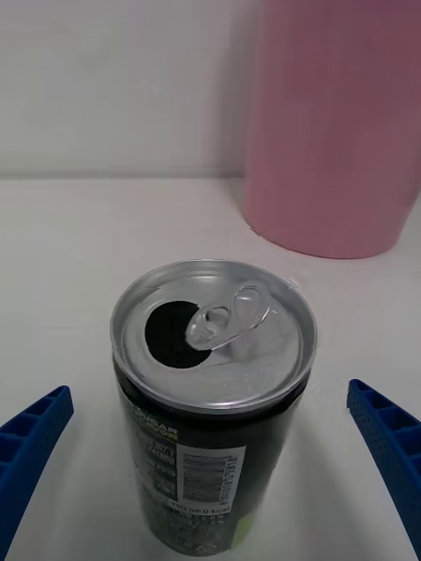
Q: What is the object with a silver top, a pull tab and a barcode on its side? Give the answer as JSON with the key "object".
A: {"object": "drink can"}
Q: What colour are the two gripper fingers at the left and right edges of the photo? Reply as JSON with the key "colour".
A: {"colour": "blue"}
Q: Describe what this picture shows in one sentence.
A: An opened dark drink can with a silver top stands on a white surface between two blue gripper fingers, with a large pink cylindrical object behind it.
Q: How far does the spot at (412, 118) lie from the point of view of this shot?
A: approximately 9.5 inches
